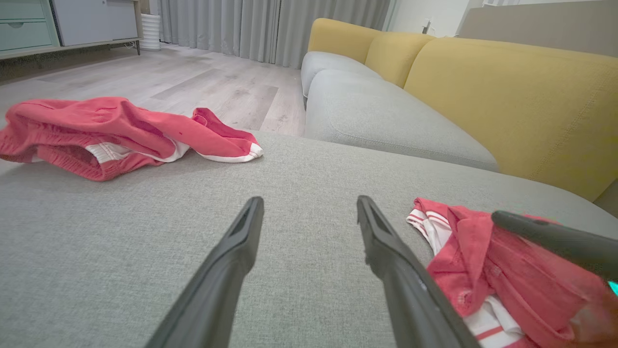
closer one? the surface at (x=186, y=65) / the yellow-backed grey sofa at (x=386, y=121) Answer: The yellow-backed grey sofa at (x=386, y=121).
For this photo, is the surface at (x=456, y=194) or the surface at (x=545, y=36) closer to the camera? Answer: The surface at (x=456, y=194).
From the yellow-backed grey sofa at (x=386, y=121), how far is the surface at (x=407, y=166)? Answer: 13.1 in.
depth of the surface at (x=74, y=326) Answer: 5.6 in.
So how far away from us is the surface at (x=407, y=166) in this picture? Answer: 16.2 in.
